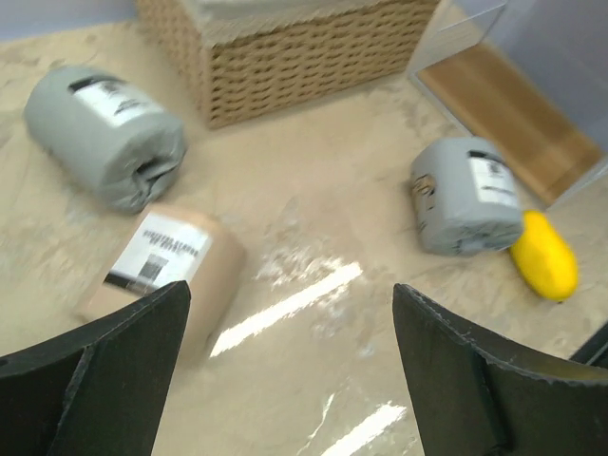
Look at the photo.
Question: From the fingertips, how far forward (along the gripper axis) is the grey roll located at <110, 135>?
Answer: around 20.5 cm

Question: sideways move needed to align with the yellow mango?
Answer: right: 29.2 cm

Question: Along the tool's pointing axis, how far past the tip is the yellow mango?
Answer: around 19.0 cm

